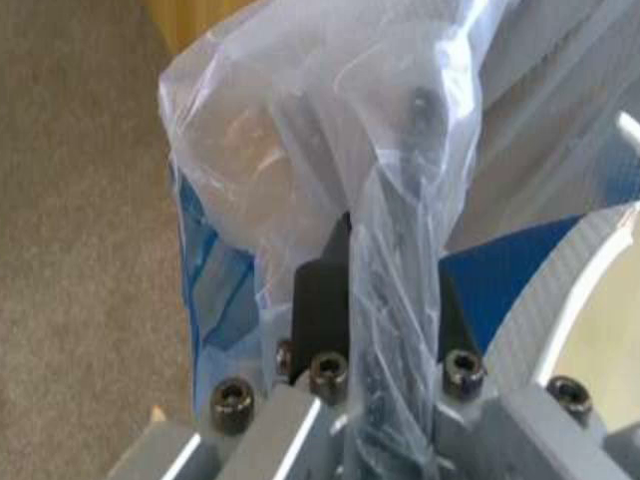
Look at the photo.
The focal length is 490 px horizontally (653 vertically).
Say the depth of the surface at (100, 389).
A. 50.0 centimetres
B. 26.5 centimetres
A

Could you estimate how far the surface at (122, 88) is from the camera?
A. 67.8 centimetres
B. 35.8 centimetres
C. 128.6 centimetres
A

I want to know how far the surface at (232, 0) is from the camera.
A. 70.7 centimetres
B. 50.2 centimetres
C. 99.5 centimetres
B

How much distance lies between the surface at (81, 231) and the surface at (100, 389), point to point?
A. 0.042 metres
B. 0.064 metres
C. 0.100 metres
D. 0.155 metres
D

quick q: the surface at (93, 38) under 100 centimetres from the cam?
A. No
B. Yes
B

